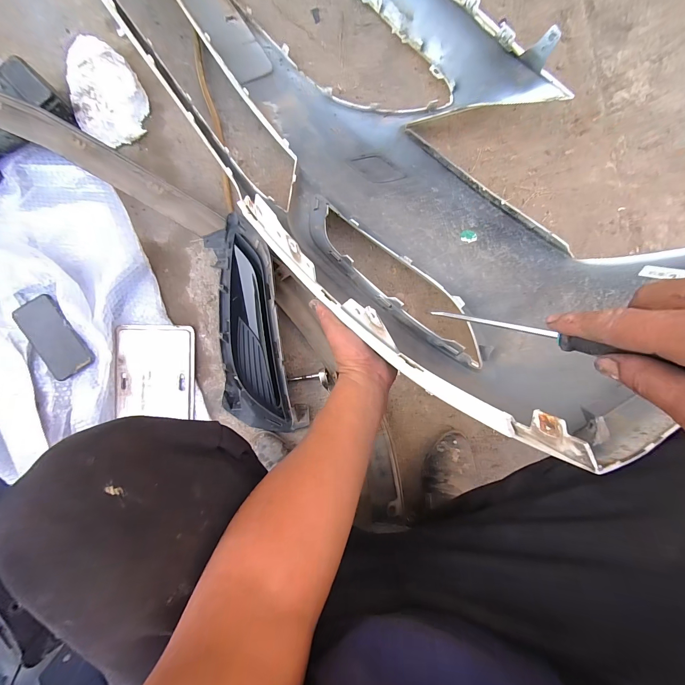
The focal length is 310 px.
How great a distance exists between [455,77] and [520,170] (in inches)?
8.90

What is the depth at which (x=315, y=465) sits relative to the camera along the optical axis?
0.28 metres

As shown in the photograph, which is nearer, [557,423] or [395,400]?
[557,423]

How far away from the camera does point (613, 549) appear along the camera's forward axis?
0.24 meters

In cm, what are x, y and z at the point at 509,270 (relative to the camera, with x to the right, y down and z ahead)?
(28.2, -12.2, 52.3)

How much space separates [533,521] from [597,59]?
943mm

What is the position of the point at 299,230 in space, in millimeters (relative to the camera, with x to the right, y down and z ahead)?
(-79, -205, 569)

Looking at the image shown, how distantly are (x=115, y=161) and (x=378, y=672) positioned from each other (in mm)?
780

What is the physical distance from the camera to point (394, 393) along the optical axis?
2.118ft

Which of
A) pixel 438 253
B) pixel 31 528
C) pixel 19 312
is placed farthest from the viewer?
pixel 19 312

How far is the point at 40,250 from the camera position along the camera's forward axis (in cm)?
60.7

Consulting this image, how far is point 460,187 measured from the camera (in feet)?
1.94

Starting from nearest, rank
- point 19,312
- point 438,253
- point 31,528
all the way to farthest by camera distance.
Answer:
point 31,528 → point 438,253 → point 19,312

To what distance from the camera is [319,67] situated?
2.114 feet

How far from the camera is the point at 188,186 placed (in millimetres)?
635

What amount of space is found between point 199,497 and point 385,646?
6.68 inches

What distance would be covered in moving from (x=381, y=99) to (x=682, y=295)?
0.68 metres

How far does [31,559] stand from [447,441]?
0.59m

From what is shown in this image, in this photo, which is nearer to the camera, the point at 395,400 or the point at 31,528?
the point at 31,528

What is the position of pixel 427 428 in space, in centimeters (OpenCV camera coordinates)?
(17.6, 17.7, 63.7)

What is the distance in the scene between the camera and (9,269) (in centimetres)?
57.2

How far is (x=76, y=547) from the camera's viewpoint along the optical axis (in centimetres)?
19.9

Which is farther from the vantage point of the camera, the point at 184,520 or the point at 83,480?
the point at 184,520
